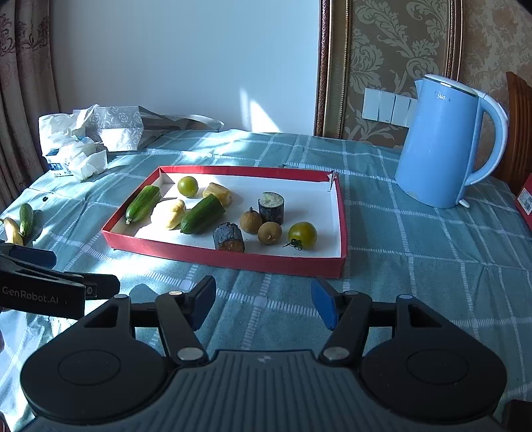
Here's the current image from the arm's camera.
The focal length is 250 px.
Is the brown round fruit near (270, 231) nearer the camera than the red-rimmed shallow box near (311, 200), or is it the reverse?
the brown round fruit
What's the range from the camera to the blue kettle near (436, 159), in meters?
0.352 m
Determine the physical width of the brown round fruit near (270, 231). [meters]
0.029 m
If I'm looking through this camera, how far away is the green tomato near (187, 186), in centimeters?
38.3 cm
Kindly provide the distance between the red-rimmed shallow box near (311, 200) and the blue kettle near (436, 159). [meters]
0.244 m
